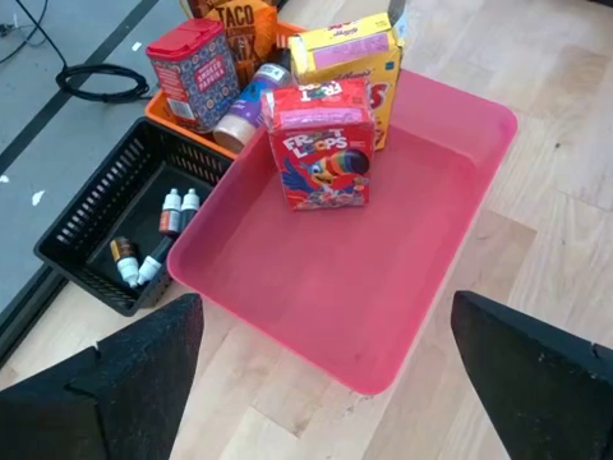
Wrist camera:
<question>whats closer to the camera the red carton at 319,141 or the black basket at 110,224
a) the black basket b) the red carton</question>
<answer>b) the red carton</answer>
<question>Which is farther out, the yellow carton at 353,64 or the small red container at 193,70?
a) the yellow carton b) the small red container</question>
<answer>b) the small red container</answer>
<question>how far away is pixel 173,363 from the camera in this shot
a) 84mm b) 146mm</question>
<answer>a) 84mm</answer>
